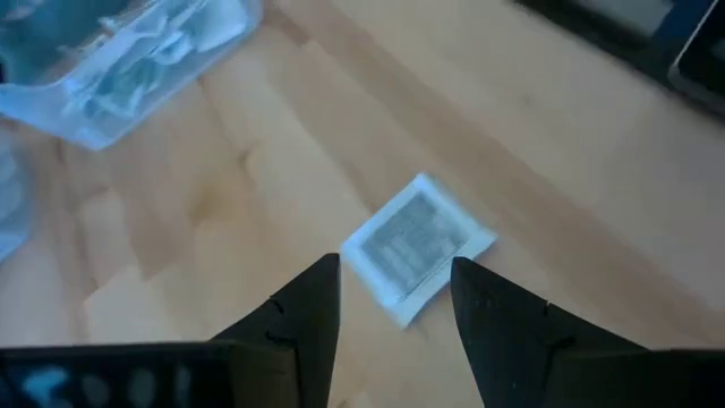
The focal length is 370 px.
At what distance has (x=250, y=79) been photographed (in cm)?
25.8

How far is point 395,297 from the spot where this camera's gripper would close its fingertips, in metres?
0.061

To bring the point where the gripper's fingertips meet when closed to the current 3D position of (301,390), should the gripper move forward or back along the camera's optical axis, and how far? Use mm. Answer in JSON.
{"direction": "back", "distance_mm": 43}

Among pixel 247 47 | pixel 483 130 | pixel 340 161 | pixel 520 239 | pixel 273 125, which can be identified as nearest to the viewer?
pixel 520 239

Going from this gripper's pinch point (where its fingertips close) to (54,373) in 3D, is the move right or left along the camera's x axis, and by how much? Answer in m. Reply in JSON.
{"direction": "left", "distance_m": 0.040}

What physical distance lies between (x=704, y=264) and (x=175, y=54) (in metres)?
0.334

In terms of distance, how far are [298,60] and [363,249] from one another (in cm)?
14.6

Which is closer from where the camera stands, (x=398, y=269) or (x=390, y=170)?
(x=398, y=269)

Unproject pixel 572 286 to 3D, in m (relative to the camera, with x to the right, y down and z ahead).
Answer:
(0.083, 0.032, 0.146)

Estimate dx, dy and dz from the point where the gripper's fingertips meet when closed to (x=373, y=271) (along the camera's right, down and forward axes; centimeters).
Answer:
(-0.7, 1.1, 6.4)

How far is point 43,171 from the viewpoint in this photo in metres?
0.299

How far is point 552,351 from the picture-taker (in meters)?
0.059

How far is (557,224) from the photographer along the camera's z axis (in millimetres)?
156

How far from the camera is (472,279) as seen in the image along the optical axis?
0.089 m

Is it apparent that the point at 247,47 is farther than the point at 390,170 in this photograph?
Yes

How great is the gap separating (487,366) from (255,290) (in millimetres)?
140

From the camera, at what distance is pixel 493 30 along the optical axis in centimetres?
20.6

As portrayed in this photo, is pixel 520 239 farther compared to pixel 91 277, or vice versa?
pixel 91 277

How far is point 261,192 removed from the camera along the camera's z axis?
0.216 metres

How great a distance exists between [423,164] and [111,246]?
0.209 meters

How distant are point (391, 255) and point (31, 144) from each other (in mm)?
350

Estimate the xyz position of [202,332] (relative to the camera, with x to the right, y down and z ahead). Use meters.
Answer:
(-0.087, 0.066, 0.193)

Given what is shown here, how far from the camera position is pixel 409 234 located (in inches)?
6.88

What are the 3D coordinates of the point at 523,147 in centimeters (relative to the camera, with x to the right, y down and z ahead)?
(7.5, -2.8, 17.4)

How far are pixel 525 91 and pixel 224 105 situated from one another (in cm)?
19.4

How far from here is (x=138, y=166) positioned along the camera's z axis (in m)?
0.262

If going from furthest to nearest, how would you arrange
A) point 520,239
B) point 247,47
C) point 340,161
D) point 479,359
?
point 247,47
point 340,161
point 520,239
point 479,359
